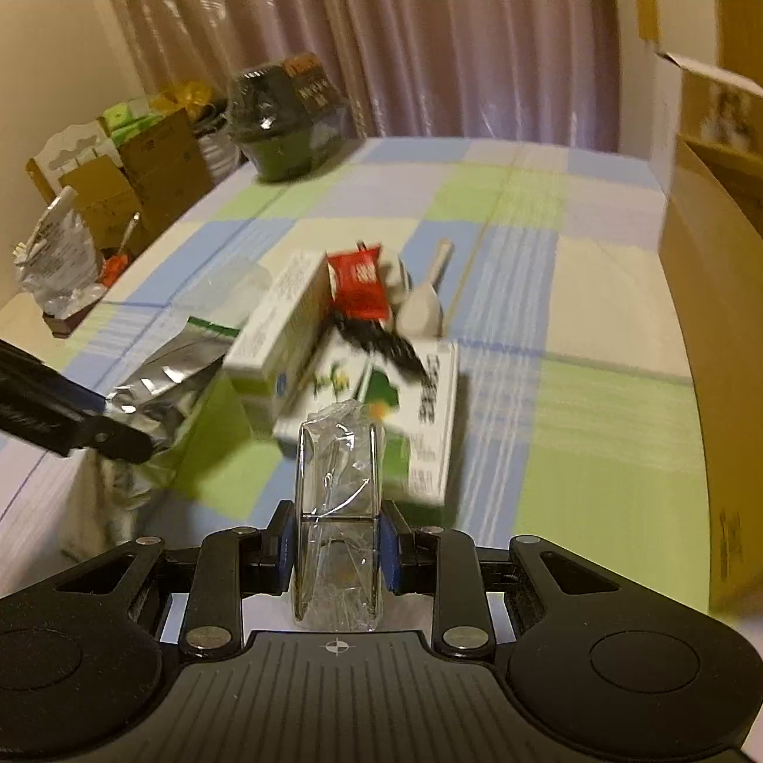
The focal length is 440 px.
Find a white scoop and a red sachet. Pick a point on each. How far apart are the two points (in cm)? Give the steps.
White scoop: at (420, 313), depth ~ 31.1 cm
Red sachet: at (358, 295), depth ~ 30.4 cm
Gap across the image ~ 4.7 cm
Depth gap = 31.1 - 30.4 = 0.7 cm
Straight-line distance = sqrt(gap across the image**2 + depth gap**2) = sqrt(4.7**2 + 0.7**2) = 4.8 cm
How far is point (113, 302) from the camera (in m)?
0.465
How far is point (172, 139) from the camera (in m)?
1.103
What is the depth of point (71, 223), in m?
0.965
